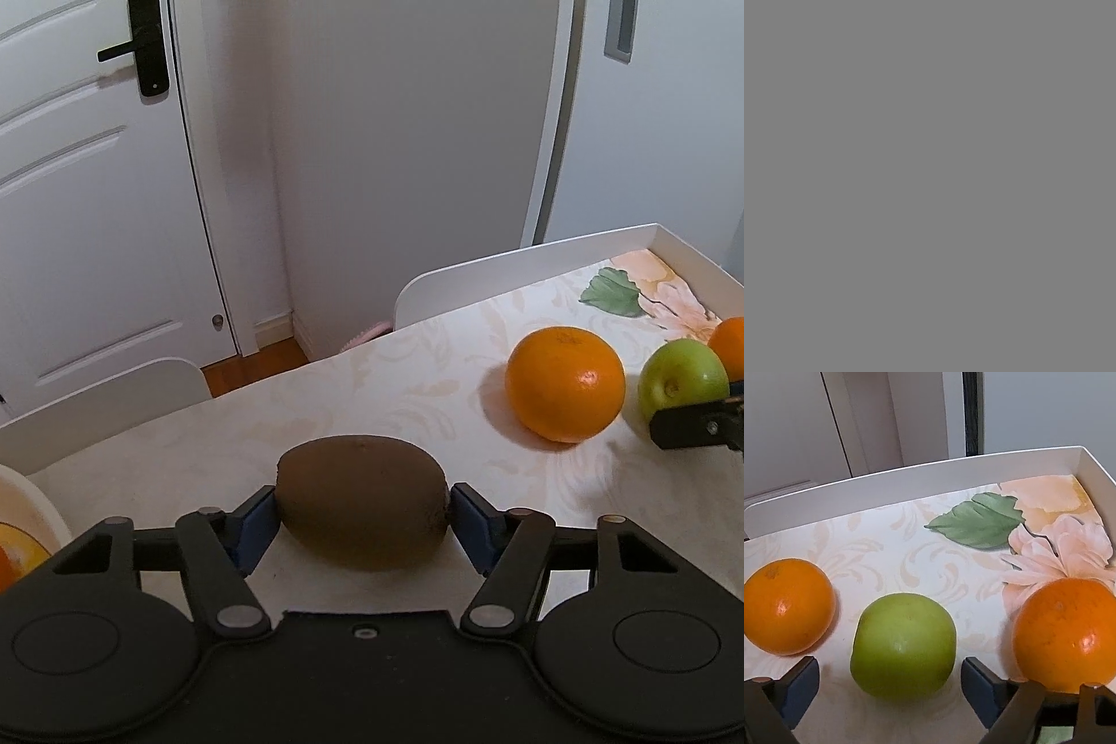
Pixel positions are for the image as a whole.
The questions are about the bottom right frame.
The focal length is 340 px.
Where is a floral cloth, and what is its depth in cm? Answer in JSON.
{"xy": [1041, 544], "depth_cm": 21.7}
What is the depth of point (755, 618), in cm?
17.6
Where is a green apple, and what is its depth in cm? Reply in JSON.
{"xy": [904, 645], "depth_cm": 14.3}
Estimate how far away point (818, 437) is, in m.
1.09
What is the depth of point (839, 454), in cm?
115.6
